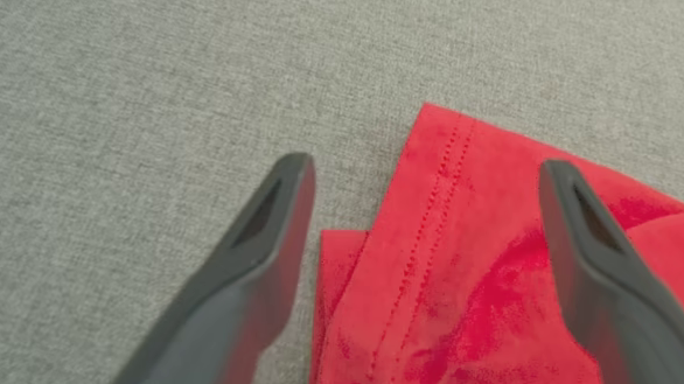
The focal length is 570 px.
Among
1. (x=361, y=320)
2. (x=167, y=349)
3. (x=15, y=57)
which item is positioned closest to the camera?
(x=167, y=349)

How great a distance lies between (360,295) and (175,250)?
0.161 feet

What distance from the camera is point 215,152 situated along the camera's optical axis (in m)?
0.168

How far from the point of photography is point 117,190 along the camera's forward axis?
15.7cm

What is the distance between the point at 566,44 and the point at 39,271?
0.206 meters

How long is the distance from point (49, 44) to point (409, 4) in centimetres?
12.8

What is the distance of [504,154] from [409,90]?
45 mm

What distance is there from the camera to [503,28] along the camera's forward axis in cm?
22.9

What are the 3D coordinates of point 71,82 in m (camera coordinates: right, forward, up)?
(-0.078, 0.173, 0.032)

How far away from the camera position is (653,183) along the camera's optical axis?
0.194 metres

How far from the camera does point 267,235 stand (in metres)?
0.087

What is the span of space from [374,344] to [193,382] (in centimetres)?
6.7

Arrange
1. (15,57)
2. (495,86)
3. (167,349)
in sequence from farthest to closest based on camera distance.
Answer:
(495,86)
(15,57)
(167,349)

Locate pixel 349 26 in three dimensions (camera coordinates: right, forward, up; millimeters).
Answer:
(3, 209, 62)

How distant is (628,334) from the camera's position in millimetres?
71

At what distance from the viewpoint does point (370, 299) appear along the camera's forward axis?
13.6 centimetres

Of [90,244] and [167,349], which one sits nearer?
[167,349]

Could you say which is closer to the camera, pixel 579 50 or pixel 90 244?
pixel 90 244

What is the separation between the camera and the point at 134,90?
175 mm

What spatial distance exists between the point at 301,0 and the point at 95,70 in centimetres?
7.7

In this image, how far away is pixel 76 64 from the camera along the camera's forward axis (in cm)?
17.6

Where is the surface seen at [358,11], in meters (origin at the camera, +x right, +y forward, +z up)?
(0.007, 0.215, 0.070)

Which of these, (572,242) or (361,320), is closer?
(572,242)
